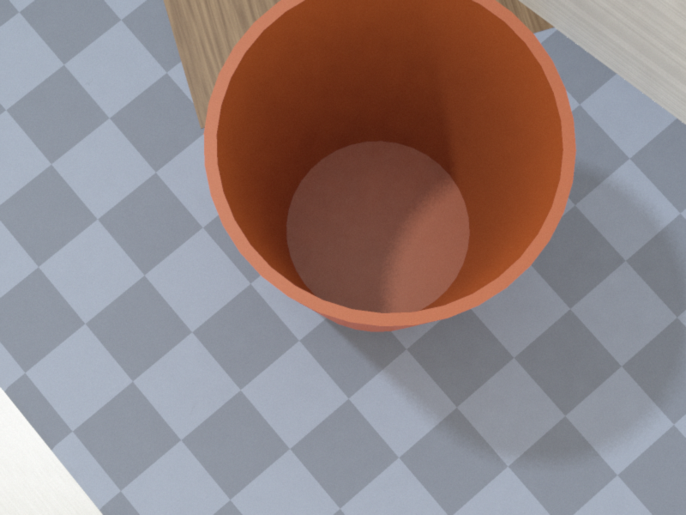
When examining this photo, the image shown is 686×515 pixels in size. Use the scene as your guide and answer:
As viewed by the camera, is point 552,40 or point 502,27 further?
point 552,40

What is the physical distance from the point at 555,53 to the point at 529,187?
9.4cm

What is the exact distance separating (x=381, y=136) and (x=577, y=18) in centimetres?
6.9

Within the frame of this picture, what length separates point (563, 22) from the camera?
421 mm

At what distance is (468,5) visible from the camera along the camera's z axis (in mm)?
330

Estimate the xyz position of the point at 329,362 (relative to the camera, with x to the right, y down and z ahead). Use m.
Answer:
(-0.004, 0.031, 0.407)

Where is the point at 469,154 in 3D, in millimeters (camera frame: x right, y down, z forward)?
(36, -30, 392)

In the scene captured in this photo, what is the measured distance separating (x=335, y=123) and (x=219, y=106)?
81 millimetres

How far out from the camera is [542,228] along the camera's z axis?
12.45 inches

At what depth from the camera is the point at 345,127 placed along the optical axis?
1.323 feet

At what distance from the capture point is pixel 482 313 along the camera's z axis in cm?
41.0

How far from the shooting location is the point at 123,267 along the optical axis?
0.41 meters

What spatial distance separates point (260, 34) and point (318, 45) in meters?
0.03

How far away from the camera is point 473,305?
31.3cm

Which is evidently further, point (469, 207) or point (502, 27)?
point (469, 207)

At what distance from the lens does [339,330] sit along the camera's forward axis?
409mm

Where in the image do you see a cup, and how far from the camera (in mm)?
(389, 154), 416 mm
